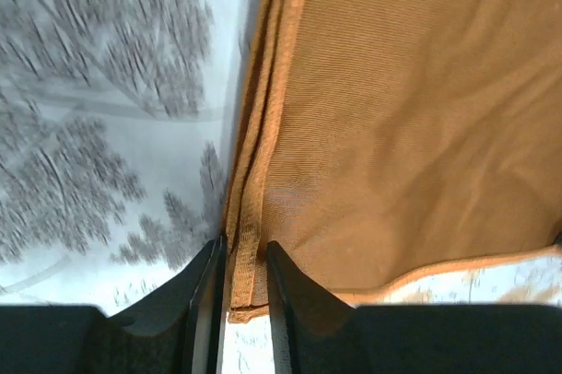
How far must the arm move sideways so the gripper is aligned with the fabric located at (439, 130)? Right 7.4 cm.
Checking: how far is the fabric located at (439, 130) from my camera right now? 15.1 cm.
